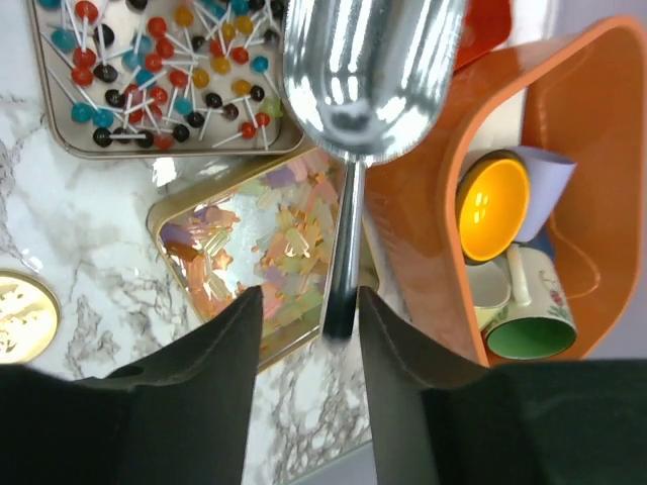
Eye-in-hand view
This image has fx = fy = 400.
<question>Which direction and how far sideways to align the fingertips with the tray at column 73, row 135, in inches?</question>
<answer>left by 7.4</answer>
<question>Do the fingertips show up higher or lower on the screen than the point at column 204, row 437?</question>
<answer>higher</answer>
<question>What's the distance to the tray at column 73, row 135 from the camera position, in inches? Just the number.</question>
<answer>11.9</answer>
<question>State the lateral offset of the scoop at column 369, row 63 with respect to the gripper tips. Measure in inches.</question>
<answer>right by 0.9</answer>
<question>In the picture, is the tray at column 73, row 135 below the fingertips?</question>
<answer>no</answer>
